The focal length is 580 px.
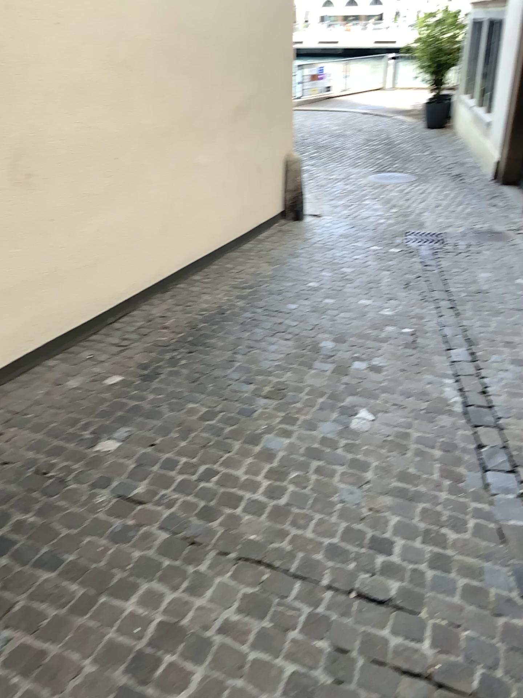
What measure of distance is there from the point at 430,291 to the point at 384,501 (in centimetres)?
263

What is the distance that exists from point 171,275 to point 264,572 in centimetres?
308

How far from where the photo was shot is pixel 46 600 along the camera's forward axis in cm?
180

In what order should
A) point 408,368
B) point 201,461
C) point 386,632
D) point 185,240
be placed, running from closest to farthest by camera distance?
point 386,632 → point 201,461 → point 408,368 → point 185,240

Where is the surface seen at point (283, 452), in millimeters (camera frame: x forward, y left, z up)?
(2537, -100, -486)

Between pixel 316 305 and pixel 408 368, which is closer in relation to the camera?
pixel 408 368

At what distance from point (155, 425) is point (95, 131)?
1804 millimetres

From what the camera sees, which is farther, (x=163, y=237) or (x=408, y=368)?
(x=163, y=237)

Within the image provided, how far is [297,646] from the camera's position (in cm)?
166

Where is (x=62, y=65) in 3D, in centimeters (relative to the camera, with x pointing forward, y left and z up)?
(304, 104, 144)

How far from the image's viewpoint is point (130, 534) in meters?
2.06

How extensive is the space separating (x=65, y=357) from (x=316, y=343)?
1.48m

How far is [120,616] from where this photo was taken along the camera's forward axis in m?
1.74

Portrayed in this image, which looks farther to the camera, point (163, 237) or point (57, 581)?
point (163, 237)

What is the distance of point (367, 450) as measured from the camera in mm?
2572

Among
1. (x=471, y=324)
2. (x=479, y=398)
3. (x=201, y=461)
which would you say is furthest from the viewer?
(x=471, y=324)

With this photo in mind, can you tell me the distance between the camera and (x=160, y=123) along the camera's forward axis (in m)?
4.00

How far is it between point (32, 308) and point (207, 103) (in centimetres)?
237

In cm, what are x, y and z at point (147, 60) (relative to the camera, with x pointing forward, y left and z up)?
(372, 73, 180)

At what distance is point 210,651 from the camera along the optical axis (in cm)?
163

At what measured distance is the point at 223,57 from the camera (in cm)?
471

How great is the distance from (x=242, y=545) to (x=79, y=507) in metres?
0.65

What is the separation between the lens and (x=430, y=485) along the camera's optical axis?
236cm
